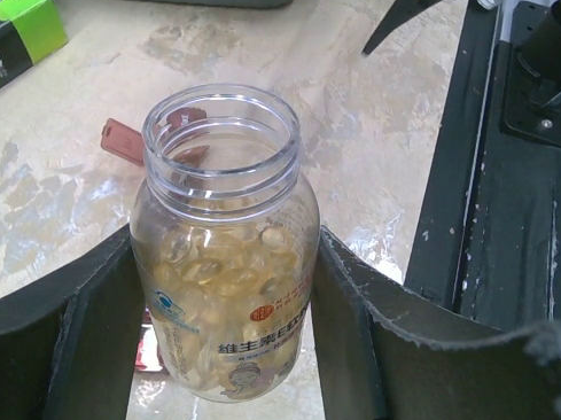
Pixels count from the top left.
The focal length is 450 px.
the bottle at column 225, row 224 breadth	48 mm.
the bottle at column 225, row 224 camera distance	98 mm.
